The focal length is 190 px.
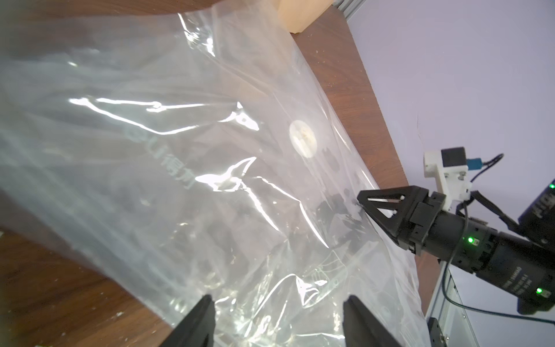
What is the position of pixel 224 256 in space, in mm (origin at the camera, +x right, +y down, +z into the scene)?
(-45, 63, 167)

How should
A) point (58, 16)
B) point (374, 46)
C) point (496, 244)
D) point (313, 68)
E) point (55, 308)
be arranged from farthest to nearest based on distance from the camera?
1. point (374, 46)
2. point (313, 68)
3. point (496, 244)
4. point (58, 16)
5. point (55, 308)

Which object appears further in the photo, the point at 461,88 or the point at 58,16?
the point at 461,88

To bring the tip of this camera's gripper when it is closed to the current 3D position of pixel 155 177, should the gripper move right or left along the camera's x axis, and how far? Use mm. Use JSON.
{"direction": "left", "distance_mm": 92}

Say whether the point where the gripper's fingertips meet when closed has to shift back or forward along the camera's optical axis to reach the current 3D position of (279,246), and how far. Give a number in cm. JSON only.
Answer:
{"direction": "forward", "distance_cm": 11.1}

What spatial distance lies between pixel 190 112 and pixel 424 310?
20.66 inches

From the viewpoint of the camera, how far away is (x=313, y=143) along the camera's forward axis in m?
0.28

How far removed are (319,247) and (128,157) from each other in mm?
209

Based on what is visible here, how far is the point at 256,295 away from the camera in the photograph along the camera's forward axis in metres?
0.18

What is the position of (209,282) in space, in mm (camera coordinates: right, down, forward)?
(-55, 79, 157)

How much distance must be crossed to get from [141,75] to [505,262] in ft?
1.26

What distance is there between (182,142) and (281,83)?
16.4 cm

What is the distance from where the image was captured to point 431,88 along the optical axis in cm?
47.1

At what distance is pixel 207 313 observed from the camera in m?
0.08

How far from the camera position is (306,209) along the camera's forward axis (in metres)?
0.24

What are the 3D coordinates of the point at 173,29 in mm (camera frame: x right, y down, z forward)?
(-100, -133, 186)

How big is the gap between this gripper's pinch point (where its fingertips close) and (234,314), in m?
0.10

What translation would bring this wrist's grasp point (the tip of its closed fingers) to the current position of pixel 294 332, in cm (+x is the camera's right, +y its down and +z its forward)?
(1.8, 9.3, 9.8)

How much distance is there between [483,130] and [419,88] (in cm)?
15.9

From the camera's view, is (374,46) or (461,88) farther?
(374,46)

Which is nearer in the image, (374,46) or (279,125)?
(279,125)

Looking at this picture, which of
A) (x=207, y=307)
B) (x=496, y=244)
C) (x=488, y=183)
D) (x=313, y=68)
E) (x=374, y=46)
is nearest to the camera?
(x=207, y=307)

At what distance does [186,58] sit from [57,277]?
0.18 m

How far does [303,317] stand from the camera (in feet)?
0.66

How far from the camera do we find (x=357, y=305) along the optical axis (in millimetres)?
81

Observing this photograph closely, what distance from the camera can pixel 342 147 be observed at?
337 millimetres

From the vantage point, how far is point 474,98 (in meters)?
0.42
